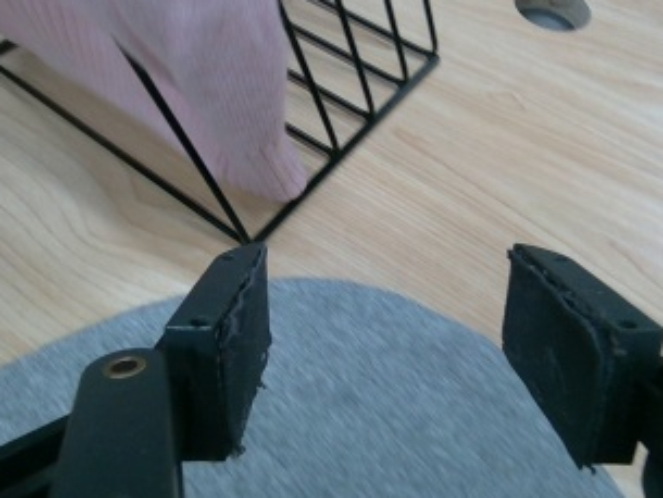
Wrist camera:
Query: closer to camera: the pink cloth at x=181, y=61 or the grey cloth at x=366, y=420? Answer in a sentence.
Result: The nearer one is the pink cloth.
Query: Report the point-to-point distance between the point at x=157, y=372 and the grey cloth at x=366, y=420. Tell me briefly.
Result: Somewhere around 116 mm.
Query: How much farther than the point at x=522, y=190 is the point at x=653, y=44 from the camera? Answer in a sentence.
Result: The point at x=653, y=44 is 59 mm farther back.
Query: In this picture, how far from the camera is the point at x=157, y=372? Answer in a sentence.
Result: It's 66 mm away.
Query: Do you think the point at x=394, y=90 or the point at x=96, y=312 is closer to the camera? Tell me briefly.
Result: the point at x=96, y=312
